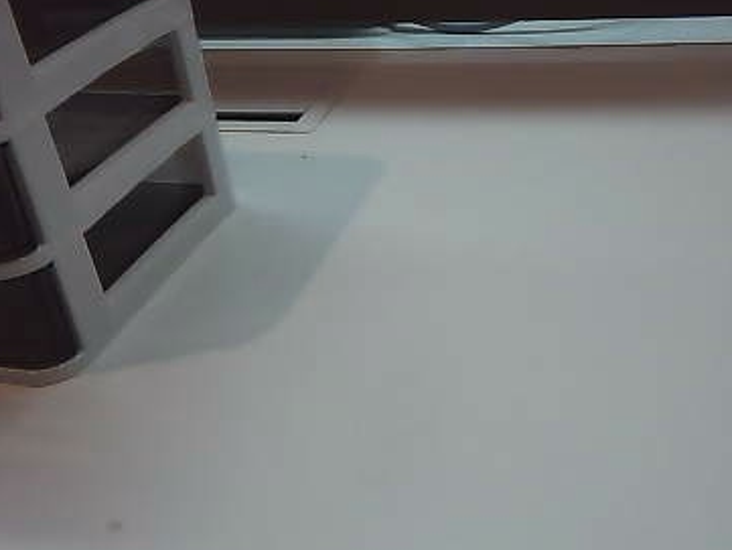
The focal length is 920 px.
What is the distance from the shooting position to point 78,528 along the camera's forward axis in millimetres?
312

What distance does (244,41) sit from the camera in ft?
2.447

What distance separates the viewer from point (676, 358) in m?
0.350

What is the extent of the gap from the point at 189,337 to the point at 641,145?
27.9 cm

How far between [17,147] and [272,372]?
12.5cm

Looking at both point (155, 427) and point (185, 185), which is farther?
point (185, 185)

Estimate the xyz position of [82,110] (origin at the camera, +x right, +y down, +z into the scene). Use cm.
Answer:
(-11.9, -6.9, 40.1)

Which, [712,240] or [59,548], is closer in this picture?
[59,548]

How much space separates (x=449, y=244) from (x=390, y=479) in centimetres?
16.2

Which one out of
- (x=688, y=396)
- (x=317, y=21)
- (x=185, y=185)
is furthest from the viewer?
(x=317, y=21)

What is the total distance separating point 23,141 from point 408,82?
34.8 centimetres

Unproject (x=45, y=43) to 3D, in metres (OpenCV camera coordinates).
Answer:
(-0.120, -0.087, 0.361)

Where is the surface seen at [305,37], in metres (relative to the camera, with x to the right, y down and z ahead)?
(-0.047, -0.185, 0.731)

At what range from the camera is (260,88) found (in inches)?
26.01

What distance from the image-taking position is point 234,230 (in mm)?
482

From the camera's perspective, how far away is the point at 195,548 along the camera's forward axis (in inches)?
11.69

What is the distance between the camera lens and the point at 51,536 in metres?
0.310

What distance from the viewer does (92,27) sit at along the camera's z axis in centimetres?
38.2

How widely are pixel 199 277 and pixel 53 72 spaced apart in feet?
0.400

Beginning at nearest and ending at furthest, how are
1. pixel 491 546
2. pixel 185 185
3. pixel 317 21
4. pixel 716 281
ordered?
1. pixel 491 546
2. pixel 716 281
3. pixel 185 185
4. pixel 317 21

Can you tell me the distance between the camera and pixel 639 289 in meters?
0.395

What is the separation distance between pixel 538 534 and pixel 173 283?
22.8cm

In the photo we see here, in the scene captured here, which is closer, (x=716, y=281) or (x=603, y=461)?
(x=603, y=461)
